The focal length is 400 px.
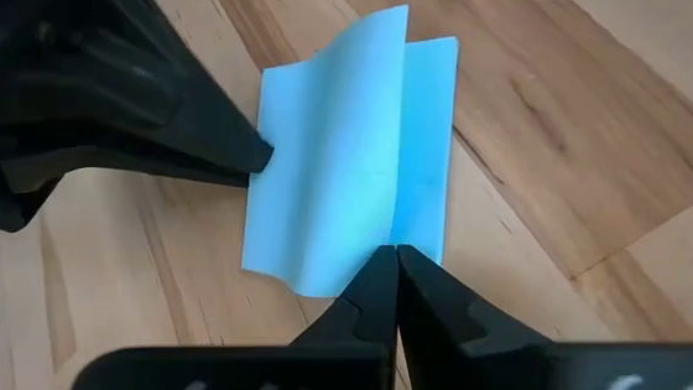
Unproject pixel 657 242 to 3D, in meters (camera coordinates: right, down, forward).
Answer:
(0.066, 0.010, 0.081)

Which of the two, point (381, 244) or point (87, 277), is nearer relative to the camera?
point (381, 244)

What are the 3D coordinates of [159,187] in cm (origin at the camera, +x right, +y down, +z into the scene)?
(-8.8, -0.4, 19.2)

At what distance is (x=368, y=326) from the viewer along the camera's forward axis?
0.207 feet

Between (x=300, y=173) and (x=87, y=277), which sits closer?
(x=300, y=173)

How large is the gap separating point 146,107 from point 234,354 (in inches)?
4.03

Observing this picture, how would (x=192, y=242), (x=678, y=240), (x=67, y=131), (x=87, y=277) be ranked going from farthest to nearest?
(x=87, y=277) → (x=192, y=242) → (x=67, y=131) → (x=678, y=240)

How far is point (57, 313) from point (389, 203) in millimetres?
230

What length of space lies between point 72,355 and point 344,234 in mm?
196

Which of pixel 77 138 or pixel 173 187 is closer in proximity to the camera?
pixel 77 138

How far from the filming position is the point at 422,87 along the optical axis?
116 millimetres

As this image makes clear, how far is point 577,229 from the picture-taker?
0.296ft

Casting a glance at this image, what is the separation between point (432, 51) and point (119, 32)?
0.09m

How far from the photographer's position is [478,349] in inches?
2.20

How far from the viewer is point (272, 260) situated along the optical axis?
0.14m

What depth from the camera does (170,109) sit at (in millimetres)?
119

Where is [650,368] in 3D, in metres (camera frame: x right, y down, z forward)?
(0.026, 0.015, 0.034)

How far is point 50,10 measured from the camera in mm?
105

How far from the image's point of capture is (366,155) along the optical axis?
11.5 centimetres

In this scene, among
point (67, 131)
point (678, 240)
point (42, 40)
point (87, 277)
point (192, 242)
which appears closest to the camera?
point (678, 240)

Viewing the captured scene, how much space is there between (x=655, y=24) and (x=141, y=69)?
0.426 ft

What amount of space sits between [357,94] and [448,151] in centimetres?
3.2

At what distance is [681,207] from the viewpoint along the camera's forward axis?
0.261 feet
